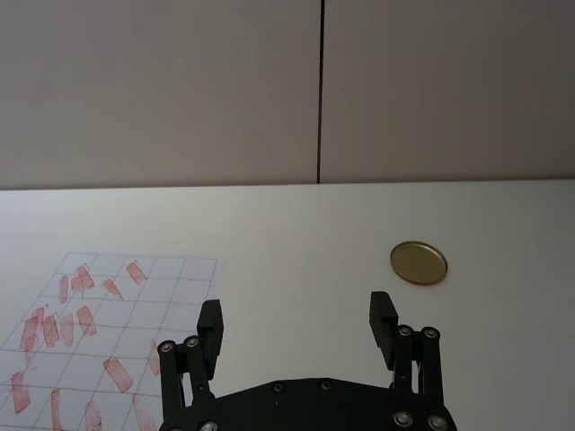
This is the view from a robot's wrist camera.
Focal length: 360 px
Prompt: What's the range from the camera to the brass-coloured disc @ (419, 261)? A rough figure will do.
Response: Depth: 0.40 metres.

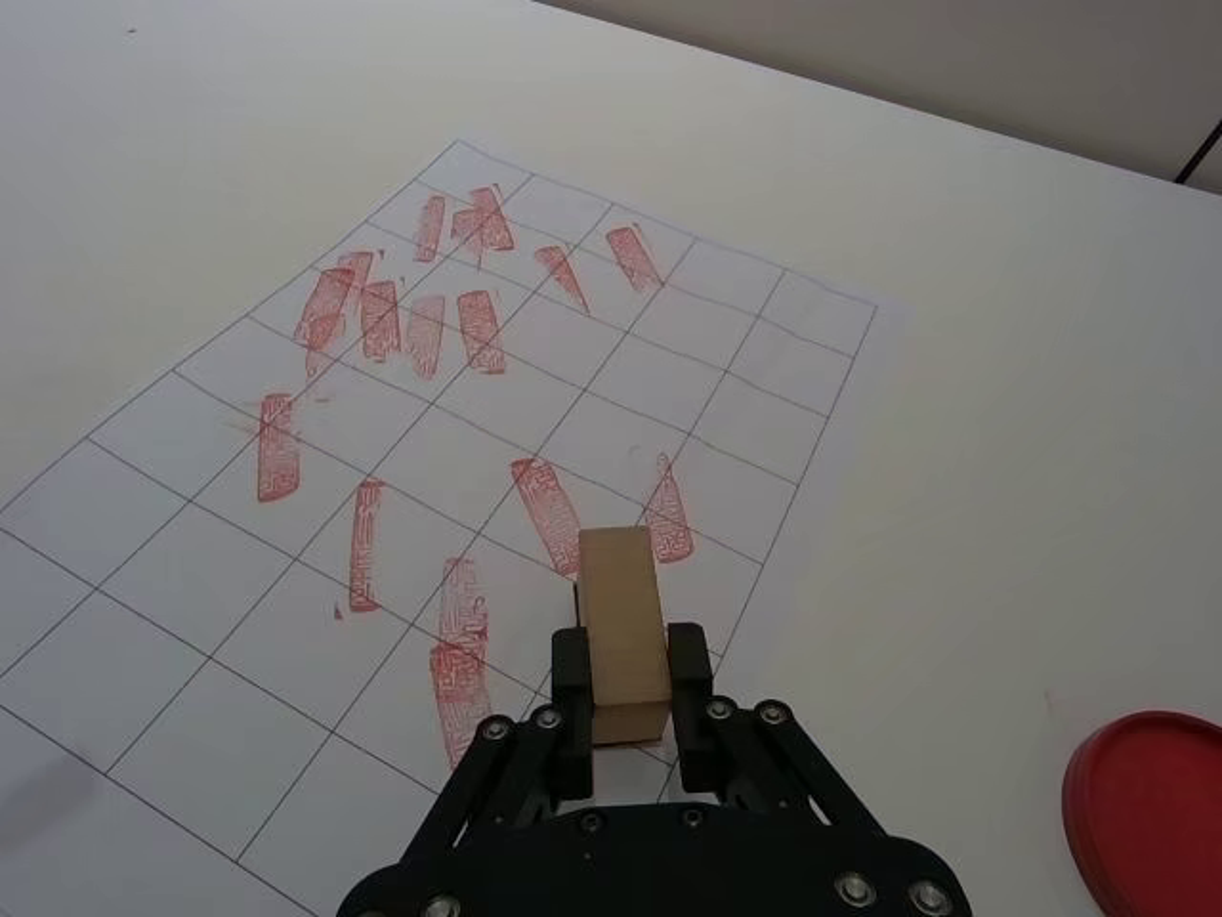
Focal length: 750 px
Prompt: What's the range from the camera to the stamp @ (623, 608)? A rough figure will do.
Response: Depth: 0.17 metres.

